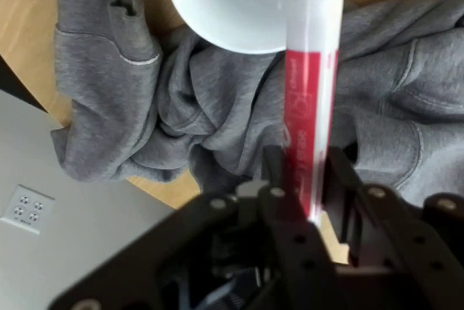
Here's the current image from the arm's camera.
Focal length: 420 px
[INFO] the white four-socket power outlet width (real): 11.7cm
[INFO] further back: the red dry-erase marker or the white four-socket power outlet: The white four-socket power outlet
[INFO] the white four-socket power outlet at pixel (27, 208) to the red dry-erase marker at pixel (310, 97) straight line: 142.7cm
